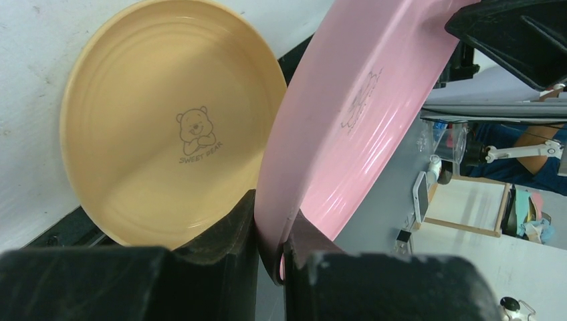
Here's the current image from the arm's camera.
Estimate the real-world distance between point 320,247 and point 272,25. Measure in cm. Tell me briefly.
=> Straight-line distance, point 320,247 to point 272,25: 28.0 cm.
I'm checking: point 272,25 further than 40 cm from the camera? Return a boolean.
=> false
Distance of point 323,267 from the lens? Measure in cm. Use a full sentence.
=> Point 323,267 is at a depth of 3.2 cm.
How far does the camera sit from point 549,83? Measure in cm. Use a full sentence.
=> In this image, the depth of point 549,83 is roughly 17.9 cm.
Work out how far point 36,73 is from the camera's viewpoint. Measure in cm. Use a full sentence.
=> The estimated depth of point 36,73 from the camera is 16.6 cm.
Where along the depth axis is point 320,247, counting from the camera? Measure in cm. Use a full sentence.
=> Looking through the camera, point 320,247 is about 7.7 cm away.
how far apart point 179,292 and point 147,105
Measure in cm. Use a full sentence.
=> A straight line from point 179,292 to point 147,105 would be 19.5 cm long.
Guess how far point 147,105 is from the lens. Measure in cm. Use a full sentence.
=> The camera sees point 147,105 at a depth of 20.3 cm.
